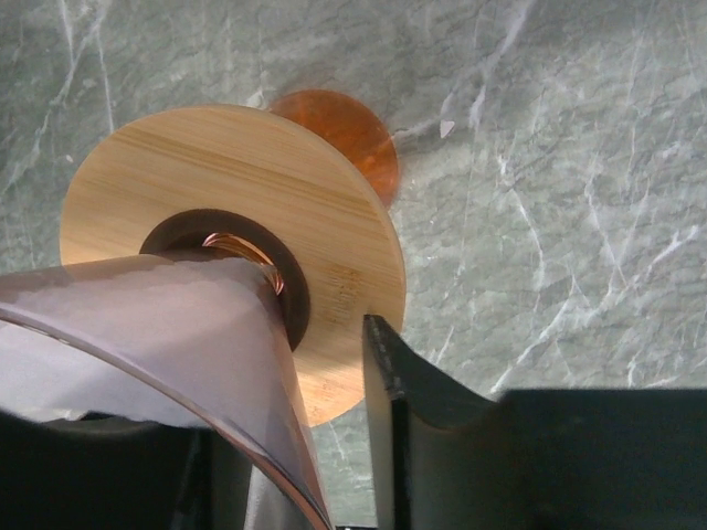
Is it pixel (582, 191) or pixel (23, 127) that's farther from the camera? pixel (23, 127)
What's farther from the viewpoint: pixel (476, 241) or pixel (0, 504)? pixel (476, 241)
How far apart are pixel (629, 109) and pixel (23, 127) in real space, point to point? about 35.9cm
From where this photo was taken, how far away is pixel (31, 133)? about 30.4cm
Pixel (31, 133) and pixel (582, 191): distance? about 34.1cm
